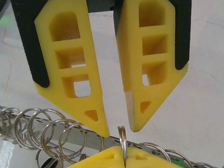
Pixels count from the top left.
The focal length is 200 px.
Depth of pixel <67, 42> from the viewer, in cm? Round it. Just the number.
8
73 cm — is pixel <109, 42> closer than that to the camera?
Yep
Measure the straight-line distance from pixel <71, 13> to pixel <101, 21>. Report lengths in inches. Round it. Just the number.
14
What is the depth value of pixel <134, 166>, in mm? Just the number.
71
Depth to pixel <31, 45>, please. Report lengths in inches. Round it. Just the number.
3
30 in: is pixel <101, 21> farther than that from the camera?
Nope
